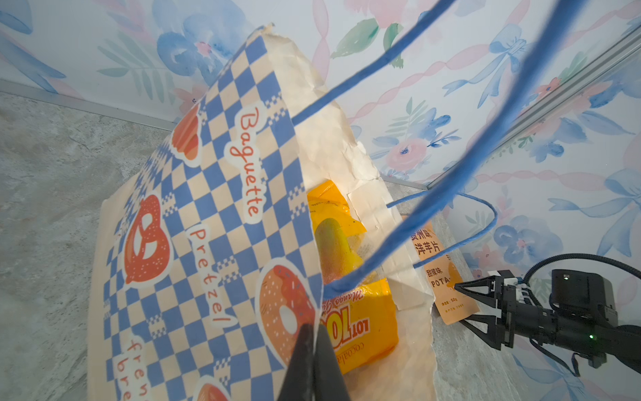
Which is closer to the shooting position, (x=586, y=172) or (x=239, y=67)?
(x=239, y=67)

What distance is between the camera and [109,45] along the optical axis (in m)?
0.335

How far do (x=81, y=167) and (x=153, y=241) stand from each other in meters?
0.286

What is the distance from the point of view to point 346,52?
42.2cm

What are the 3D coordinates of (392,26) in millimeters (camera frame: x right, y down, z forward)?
(129, -291, 413)

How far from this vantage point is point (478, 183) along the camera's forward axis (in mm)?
789

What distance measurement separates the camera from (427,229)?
0.683m

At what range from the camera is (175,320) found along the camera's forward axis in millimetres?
140

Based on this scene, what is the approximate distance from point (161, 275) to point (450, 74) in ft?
2.061

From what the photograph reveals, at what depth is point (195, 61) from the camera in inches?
14.78

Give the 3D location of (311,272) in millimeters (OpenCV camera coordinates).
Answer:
(-4, 28, 95)

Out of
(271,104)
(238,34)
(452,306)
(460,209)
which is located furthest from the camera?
(460,209)

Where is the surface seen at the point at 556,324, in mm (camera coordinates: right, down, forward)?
(402, 197, 395)

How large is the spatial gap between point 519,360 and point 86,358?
0.926 metres

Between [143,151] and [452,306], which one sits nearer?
[143,151]

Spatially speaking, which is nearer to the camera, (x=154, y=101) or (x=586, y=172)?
(x=154, y=101)

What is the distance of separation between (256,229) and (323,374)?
0.070 meters

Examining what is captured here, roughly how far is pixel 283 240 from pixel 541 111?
2.845 ft

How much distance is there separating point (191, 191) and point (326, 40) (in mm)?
372

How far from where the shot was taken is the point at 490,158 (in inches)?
30.27

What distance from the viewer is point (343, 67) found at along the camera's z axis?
442mm

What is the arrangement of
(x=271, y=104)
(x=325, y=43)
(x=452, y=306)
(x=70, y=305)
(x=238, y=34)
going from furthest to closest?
1. (x=452, y=306)
2. (x=325, y=43)
3. (x=238, y=34)
4. (x=70, y=305)
5. (x=271, y=104)

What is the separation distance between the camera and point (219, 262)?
0.130 metres
